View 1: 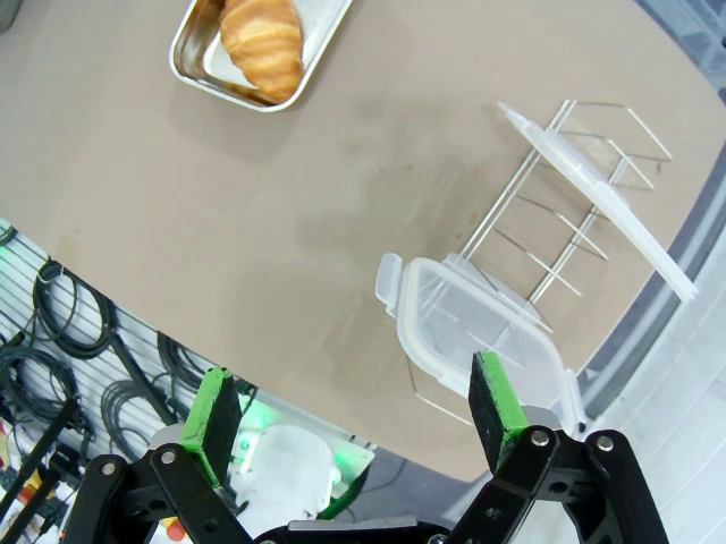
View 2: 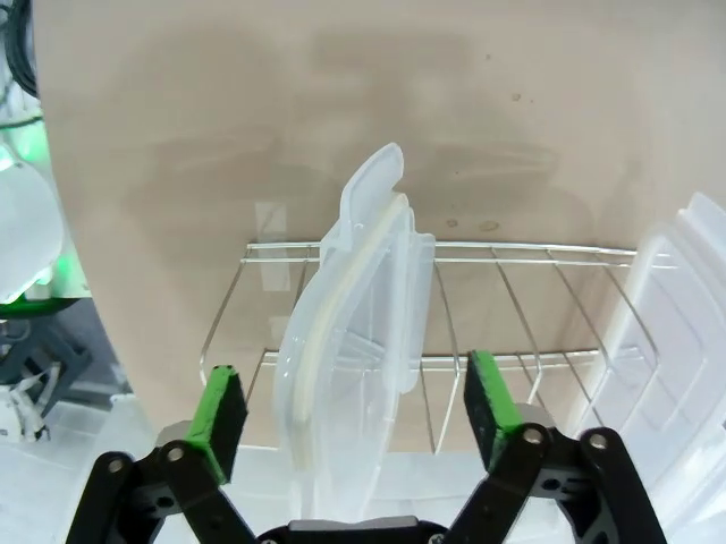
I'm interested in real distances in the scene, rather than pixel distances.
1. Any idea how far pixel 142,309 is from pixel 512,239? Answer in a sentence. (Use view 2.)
A string stretched from pixel 142,309 to pixel 512,239 would measure 260 mm.
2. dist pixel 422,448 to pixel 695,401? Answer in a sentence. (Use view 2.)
A straight line from pixel 422,448 to pixel 695,401 would be 254 mm long.
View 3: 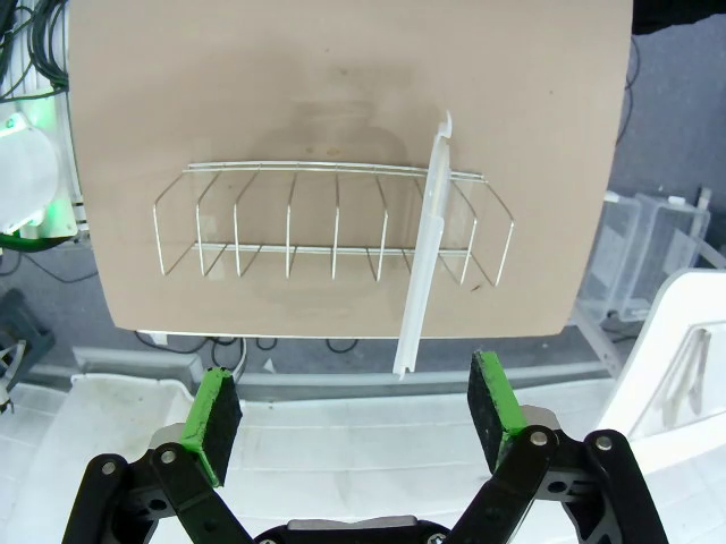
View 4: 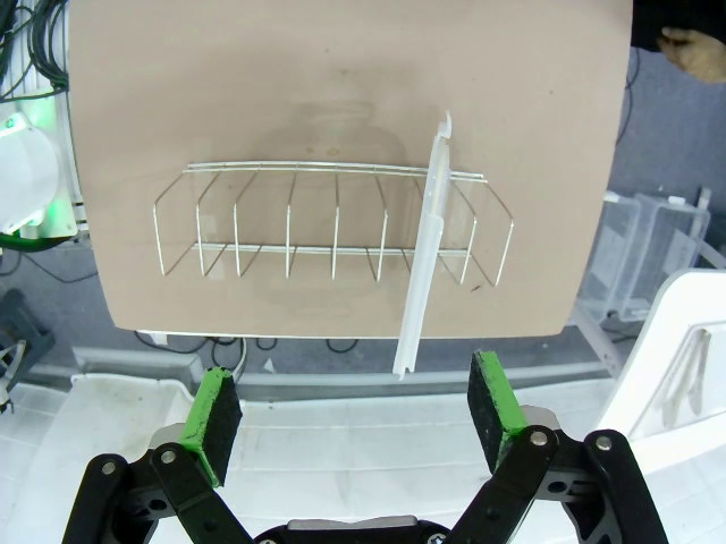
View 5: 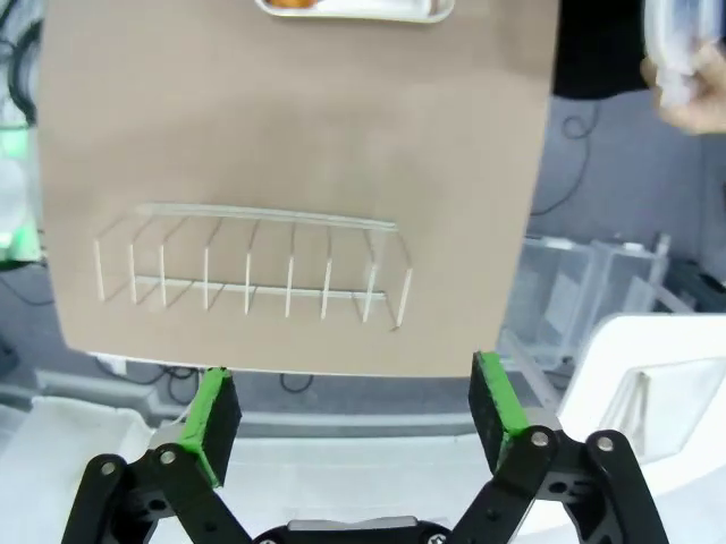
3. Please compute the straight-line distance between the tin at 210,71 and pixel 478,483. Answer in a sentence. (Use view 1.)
The actual distance between the tin at 210,71 and pixel 478,483 is close to 1840 mm.
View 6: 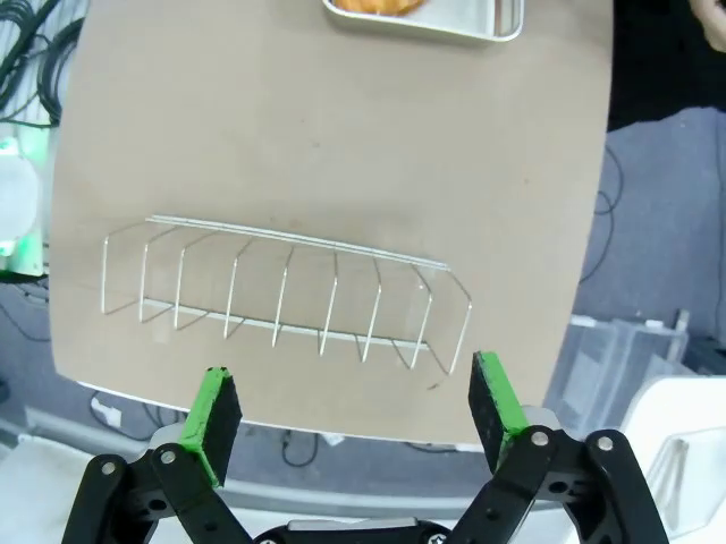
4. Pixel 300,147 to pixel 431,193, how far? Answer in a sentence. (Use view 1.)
Pixel 300,147 and pixel 431,193 sit about 130 mm from each other.
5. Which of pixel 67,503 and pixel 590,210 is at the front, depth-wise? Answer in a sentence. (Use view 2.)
For pixel 67,503 versus pixel 590,210, closer to the camera is pixel 590,210.
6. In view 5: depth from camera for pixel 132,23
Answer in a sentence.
The distance from the camera to pixel 132,23 is 328 mm.
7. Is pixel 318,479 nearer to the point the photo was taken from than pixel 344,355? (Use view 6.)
no
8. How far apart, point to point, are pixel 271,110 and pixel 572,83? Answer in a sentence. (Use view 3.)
As the crow flies, pixel 271,110 to pixel 572,83 is 307 mm.
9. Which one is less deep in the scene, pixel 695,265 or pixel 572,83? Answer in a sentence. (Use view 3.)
Depth-wise, of pixel 695,265 and pixel 572,83, the nearer is pixel 572,83.
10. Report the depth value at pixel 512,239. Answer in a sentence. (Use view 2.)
Pixel 512,239 has a depth from the camera of 240 mm.
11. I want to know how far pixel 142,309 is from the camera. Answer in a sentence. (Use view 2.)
Looking through the camera, pixel 142,309 is about 273 mm away.
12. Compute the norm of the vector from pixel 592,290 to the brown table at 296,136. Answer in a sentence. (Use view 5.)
Between pixel 592,290 and the brown table at 296,136, the distance is 1419 mm.
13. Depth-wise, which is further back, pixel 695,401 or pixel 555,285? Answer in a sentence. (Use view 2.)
Of pixel 695,401 and pixel 555,285, the more distant from the viewpoint is pixel 555,285.
